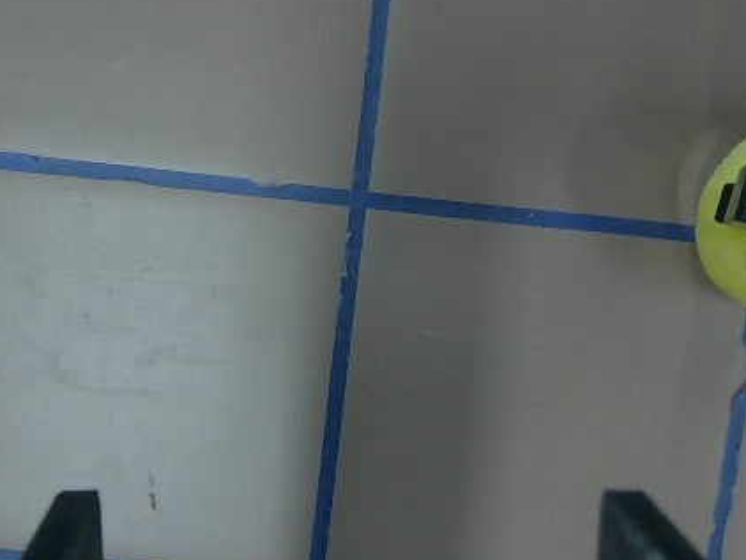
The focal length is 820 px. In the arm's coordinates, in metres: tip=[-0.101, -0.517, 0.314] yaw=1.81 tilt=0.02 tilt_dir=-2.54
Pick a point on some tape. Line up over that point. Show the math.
Tape: at (738, 257)
Going straight down, the gripper lands at: (306, 268)
Error right in the image ≈ 0.224 m
Error up in the image ≈ 0.012 m
Image right, in the arm's axes = (cos(yaw), sin(yaw)) = (cos(1.81), sin(1.81)) = (-0.237, 0.972)
Image up, in the arm's axes = (-sin(yaw), cos(yaw)) = (-0.972, -0.237)
Move = error right × image right + error up × image up = 0.224 × (-0.237, 0.972) + 0.012 × (-0.972, -0.237) = (-0.065, 0.215) m
Goal = tip + move = (-0.101, -0.517) + (-0.065, 0.215) = (-0.166, -0.302) m
Distance to move = √((-0.065)² + 0.215²) = 0.225 m
Lined up before the move (within 0.02 m)? 0.225 ≥ 0.02, so no
